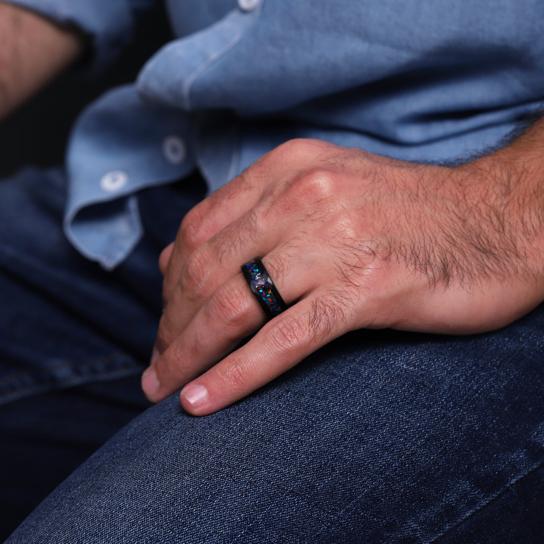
### How far is the spot at pixel [323, 208] located from the black ring at pixel [263, 288]?
1.4 inches

### How far is the spot at pixel [428, 312] located from the spot at pixel [191, 396]?
3.4 inches

### Along the viewing direction, how far away is the black ring?
10.2 inches

### What's the distance to the spot at pixel [191, 396] from the camera position?
10.1 inches

